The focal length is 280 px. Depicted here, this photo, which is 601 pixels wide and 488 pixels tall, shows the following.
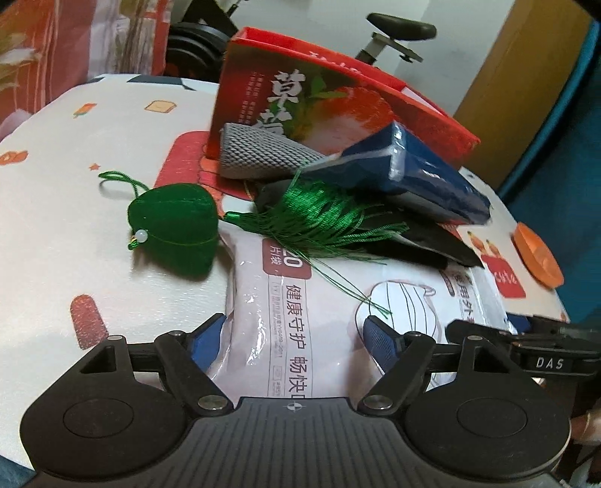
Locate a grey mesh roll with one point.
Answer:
(259, 158)

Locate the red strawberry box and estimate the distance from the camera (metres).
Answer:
[301, 98], 0.219 metres

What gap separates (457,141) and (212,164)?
0.26 metres

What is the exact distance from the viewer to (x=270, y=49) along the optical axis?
183 millimetres

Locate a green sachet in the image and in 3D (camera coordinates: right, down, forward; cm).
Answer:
(177, 225), at (-6.4, -1.5, 13.8)

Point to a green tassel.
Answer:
(319,218)

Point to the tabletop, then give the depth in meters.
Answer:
(75, 210), 0.159 meters

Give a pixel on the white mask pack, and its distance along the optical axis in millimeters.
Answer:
[316,308], 147 millimeters

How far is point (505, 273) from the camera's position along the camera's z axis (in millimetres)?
318

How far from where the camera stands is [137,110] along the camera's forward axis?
0.28 m

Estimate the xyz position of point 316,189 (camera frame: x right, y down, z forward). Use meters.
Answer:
(0.012, -0.040, 0.170)

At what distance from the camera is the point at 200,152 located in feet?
0.85

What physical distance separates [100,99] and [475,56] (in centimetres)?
99.7

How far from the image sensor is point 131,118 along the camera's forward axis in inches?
10.58

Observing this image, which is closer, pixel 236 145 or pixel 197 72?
pixel 236 145

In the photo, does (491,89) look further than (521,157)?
No

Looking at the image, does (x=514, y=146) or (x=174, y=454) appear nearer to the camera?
(x=174, y=454)

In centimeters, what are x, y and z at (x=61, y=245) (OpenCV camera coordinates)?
(-15.8, -0.6, 13.8)

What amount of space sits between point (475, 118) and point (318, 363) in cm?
82.1

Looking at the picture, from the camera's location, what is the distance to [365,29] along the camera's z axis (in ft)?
2.91

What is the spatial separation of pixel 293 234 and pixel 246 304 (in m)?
0.05

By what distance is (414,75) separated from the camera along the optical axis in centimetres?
93.1

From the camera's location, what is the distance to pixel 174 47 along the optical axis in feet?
2.18
